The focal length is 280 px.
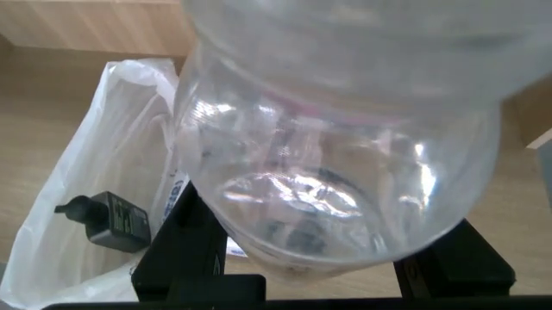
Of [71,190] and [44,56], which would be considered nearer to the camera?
[71,190]

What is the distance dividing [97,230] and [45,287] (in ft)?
0.27

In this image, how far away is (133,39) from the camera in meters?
0.65

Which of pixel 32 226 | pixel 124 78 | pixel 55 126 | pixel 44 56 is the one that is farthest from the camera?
pixel 44 56

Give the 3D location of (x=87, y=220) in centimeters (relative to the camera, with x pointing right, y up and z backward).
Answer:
(-23.2, -8.3, -34.4)

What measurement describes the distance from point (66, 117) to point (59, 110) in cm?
3.4

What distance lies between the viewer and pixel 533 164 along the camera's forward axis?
1.415 feet

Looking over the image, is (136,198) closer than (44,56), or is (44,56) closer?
(136,198)

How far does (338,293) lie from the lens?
370 mm

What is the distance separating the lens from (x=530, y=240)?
379mm

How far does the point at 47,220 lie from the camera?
33.7 cm

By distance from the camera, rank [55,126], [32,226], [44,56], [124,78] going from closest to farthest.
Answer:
[32,226]
[124,78]
[55,126]
[44,56]

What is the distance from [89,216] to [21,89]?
0.55 metres

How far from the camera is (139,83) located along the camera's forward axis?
478 mm

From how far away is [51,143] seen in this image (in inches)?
22.41

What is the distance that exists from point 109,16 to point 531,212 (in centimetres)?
83.6

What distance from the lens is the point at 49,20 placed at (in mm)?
644

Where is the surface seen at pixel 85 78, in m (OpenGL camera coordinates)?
(-0.451, 0.179, -0.663)

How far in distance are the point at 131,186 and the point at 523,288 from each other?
1.944 feet

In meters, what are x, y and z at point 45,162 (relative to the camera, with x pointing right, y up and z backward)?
(-0.451, -0.016, -0.546)

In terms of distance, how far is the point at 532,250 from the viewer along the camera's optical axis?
1.223 feet

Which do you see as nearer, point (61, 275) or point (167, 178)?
point (61, 275)

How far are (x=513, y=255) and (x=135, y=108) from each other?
0.61 metres
